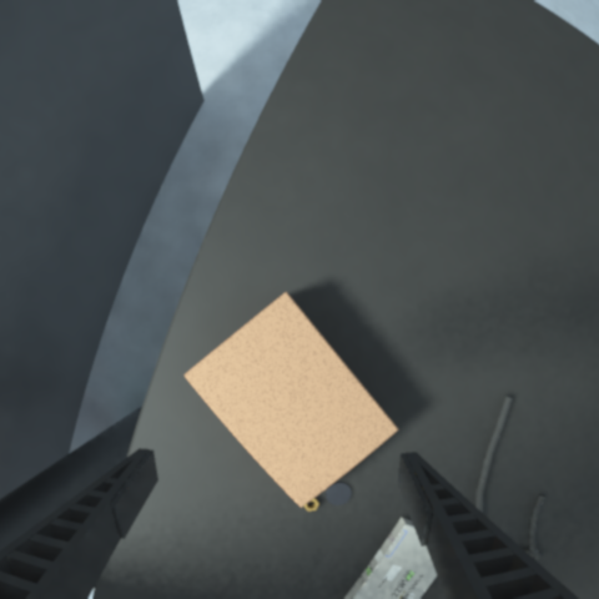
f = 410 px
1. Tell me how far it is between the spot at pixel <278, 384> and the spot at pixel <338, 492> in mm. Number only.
101
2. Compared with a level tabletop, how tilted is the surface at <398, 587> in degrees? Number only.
0
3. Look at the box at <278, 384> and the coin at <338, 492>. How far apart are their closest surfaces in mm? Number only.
14
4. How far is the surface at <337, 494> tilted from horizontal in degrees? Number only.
0
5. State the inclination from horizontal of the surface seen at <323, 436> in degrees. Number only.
0
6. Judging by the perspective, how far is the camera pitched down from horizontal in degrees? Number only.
85
